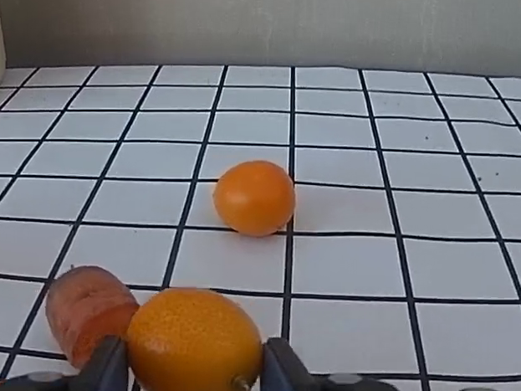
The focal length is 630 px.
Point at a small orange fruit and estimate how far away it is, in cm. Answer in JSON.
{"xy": [253, 197], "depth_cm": 25.1}
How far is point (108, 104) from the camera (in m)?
0.390
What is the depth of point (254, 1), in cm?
43.9
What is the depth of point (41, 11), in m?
0.467
